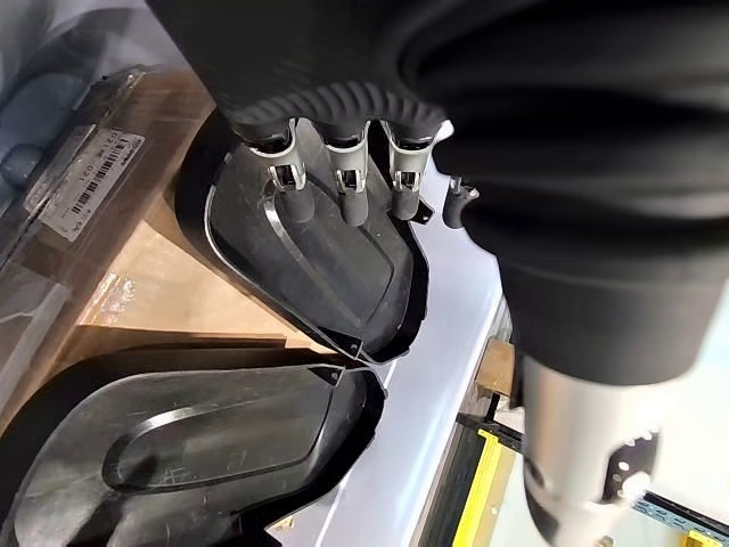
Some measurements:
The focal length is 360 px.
<question>Assess if point column 546, row 390 is at a larger distance from the camera than point column 71, row 459. Yes or no?</question>
<answer>no</answer>
<question>Assess if point column 562, row 449 is at a larger distance from the camera than point column 410, row 123. Yes or no?</question>
<answer>no</answer>
<question>Assess if point column 295, row 388 is at a larger distance from the camera than point column 384, row 113. Yes or no?</question>
<answer>yes</answer>
<question>Can you tell how far point column 130, row 459 is from the camera? I need it in mm.</question>
<answer>202 millimetres</answer>
<question>I need the actual distance from point column 410, row 123 to point column 130, row 459, not the on-screen one. I need it in mm.</question>
<answer>230 millimetres</answer>
<question>Estimate how far point column 384, row 113 lies from point column 562, row 449 in the physical scene. I need it in mm.</question>
<answer>77 millimetres</answer>
<question>In three-dimensional space, how far apart are point column 546, row 390 and point column 295, row 388? I need it in mm.</question>
<answer>252 millimetres</answer>
